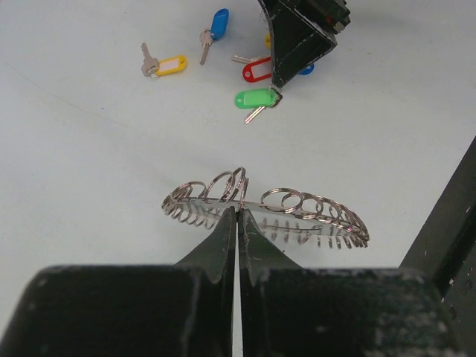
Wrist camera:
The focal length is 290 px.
Please estimate the real-world length of the green tag at x=247, y=100, taking its longest visible dimension.

5.1 centimeters

What's the distance to the red-tagged key at x=256, y=71 from the camera position?

34.6 centimeters

How far apart are the yellow-tagged key at x=172, y=65 and the green tag at x=247, y=100 in real space, point to point?

11.2 centimeters

